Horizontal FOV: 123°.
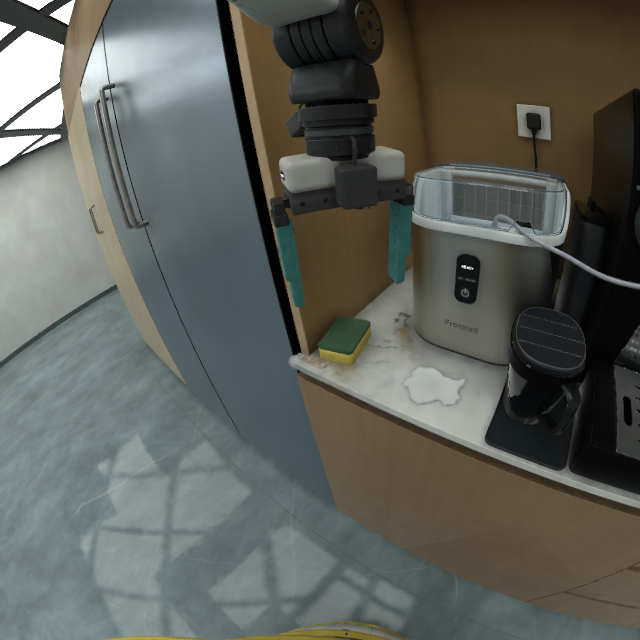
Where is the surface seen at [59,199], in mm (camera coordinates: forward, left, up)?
(2702, 3535, 1635)

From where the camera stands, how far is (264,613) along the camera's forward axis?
2.207 feet

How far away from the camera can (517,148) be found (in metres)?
0.529

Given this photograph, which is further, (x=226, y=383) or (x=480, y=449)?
(x=226, y=383)

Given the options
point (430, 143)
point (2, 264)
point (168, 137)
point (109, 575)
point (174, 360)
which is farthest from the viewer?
point (2, 264)

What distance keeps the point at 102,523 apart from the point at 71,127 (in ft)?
7.599

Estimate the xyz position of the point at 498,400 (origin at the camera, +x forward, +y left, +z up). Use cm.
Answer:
(37.5, -26.4, -11.9)

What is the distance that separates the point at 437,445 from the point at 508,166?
21.51 inches

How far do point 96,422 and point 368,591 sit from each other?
190.9cm

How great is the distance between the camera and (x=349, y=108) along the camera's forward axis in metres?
0.190

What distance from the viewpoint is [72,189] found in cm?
280.5

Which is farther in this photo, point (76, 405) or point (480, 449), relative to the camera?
point (76, 405)

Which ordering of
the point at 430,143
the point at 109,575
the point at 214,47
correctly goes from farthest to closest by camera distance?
the point at 109,575 → the point at 430,143 → the point at 214,47

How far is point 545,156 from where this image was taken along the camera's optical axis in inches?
19.31

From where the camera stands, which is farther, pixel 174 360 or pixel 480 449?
pixel 174 360

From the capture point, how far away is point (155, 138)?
505mm

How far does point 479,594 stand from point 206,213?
1.383 metres

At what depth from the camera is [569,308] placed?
14.05 inches

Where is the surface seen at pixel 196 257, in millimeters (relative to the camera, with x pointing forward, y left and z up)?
(640, 287, 145)

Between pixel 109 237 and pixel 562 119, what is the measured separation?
203.0cm

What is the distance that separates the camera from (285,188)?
0.256m

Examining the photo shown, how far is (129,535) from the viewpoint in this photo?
0.922 meters

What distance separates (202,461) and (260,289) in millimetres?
1181
